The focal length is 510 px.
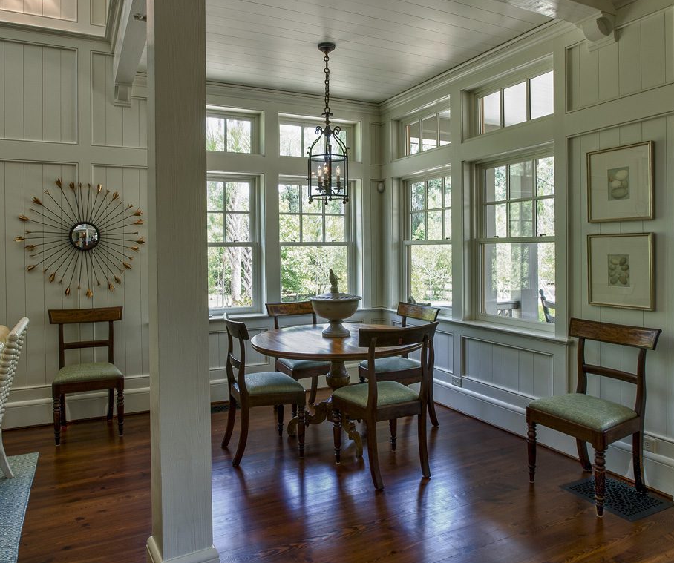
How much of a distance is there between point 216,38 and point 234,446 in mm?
2891

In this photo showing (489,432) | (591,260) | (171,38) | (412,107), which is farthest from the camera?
(412,107)

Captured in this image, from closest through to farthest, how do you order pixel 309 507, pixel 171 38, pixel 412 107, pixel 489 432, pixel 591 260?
pixel 171 38
pixel 309 507
pixel 591 260
pixel 489 432
pixel 412 107

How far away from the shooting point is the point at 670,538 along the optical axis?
2.39m

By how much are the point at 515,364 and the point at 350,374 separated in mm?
1931

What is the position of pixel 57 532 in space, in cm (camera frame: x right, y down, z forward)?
(-136, 122, 246)

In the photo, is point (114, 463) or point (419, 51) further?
point (419, 51)

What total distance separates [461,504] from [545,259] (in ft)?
6.02

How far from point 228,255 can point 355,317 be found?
4.71 ft

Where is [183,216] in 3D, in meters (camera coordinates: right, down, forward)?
(-0.56, -0.24, 1.85)

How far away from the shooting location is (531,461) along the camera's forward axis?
9.79 ft

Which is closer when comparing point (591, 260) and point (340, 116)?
point (591, 260)

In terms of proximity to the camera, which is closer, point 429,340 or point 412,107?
point 429,340

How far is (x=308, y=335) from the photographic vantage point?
373cm

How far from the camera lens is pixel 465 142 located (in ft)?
13.7

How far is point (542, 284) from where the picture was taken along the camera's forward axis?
12.1 ft

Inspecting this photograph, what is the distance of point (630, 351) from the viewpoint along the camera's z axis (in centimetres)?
301

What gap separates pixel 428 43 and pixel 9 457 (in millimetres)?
4091

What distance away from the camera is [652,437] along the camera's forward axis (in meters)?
2.90

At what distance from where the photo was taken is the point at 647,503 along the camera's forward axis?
2723mm

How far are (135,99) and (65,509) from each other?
3.12 m

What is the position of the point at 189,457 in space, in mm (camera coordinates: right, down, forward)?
(-547, 653, 1884)

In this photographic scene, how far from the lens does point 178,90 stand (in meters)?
1.82
